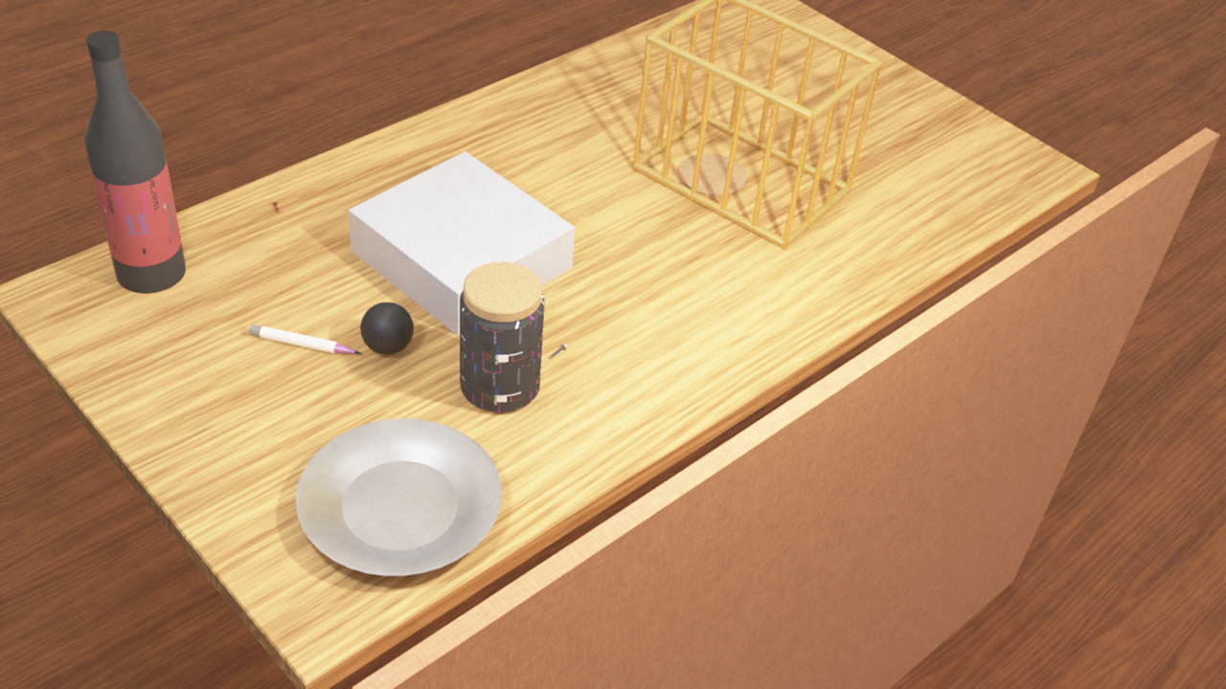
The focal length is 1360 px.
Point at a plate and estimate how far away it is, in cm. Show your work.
Position in the image: (398, 497)
Edge pixels: (296, 497), (501, 497)
Size in the image = 501 − 296 = 205 px
Physical size ≈ 19.5 cm
Distance = focal length × physical size / size in the image = 1360 × 19.5 / 205 = 129.4 cm
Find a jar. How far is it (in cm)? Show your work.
Position in the image: (501, 336)
Edge pixels: (502, 261), (502, 411)
Size in the image = 411 − 261 = 150 px
Physical size ≈ 15.8 cm
Distance = focal length × physical size / size in the image = 1360 × 15.8 / 150 = 143.3 cm
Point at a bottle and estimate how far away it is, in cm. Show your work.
Position in the image: (131, 178)
Edge pixels: (91, 170), (163, 153)
Size in the image = √((163 − 91)² + (170 − 153)²) = 74 px
Physical size ≈ 7.5 cm
Distance = focal length × physical size / size in the image = 1360 × 7.5 / 74 = 137.8 cm
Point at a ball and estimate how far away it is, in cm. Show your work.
Position in the image: (387, 328)
Edge pixels: (360, 328), (413, 328)
Size in the image = 413 − 360 = 53 px
Physical size ≈ 5.5 cm
Distance = focal length × physical size / size in the image = 1360 × 5.5 / 53 = 141.1 cm
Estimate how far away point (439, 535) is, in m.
1.299
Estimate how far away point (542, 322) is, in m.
1.373
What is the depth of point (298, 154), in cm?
301.6
